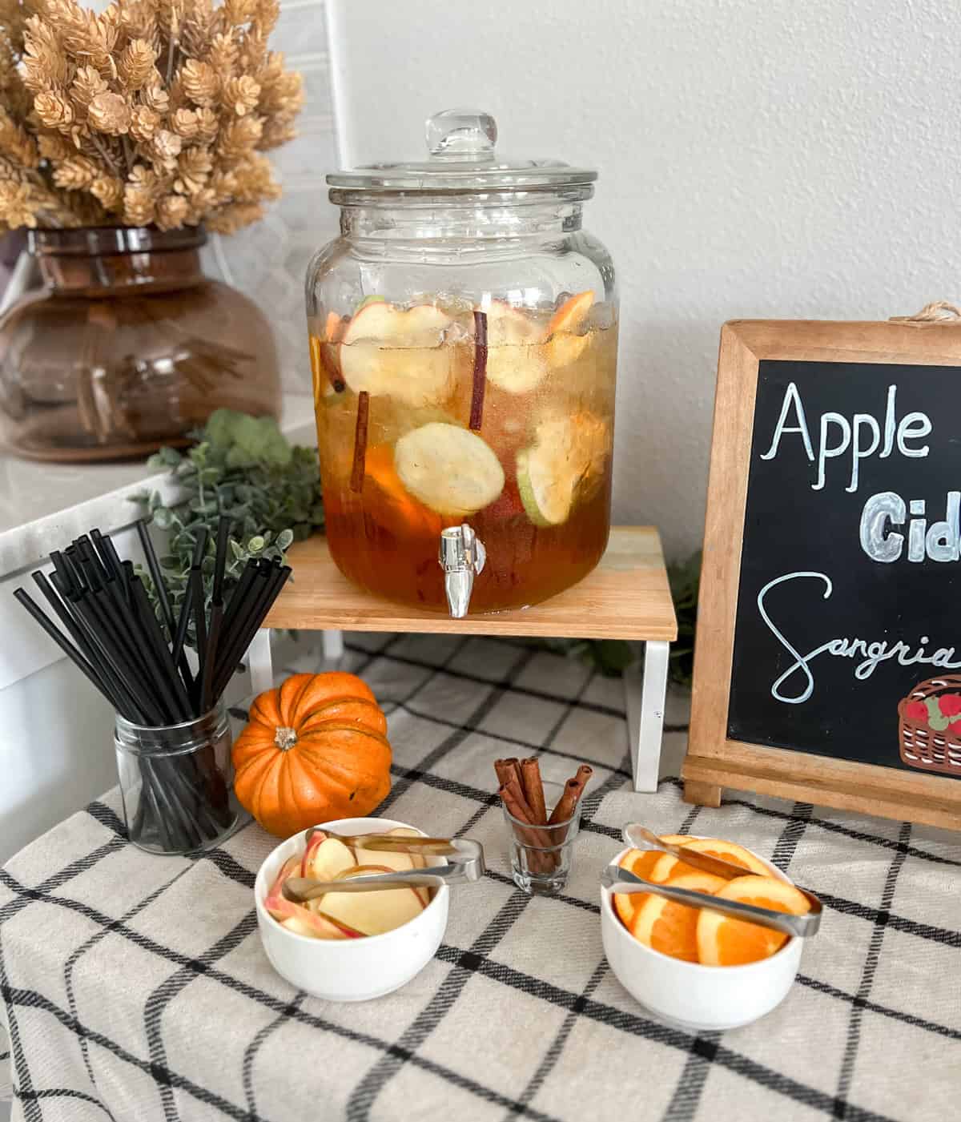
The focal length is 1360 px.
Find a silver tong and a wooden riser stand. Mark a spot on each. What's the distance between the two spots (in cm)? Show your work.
Silver tong: at (705, 898), depth ≈ 75.4 cm
Wooden riser stand: at (564, 614), depth ≈ 93.2 cm
Difference in the image plane ≈ 16.6 cm
Depth difference = 93.2 - 75.4 = 17.8 cm
Straight-line distance = sqrt(difference in the image plane^2 + depth difference^2) = sqrt(16.6^2 + 17.8^2) = 24.3 cm
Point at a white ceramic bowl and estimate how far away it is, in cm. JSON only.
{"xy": [695, 979], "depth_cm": 73.0}
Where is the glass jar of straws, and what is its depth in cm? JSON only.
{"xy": [162, 671], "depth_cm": 86.4}
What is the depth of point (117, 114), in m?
0.91
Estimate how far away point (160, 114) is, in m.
0.94
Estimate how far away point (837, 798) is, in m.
0.89
